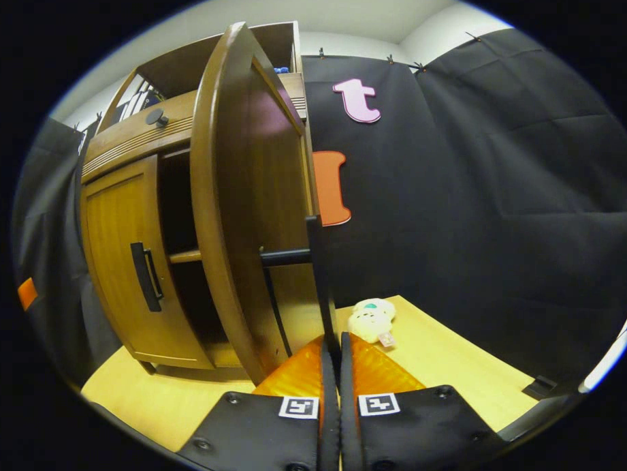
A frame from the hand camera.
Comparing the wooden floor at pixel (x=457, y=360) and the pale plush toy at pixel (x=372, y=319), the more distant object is the pale plush toy.
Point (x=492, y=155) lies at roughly 71.6 cm from the camera.
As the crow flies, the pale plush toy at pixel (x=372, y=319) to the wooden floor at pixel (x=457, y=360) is 29.3 cm.
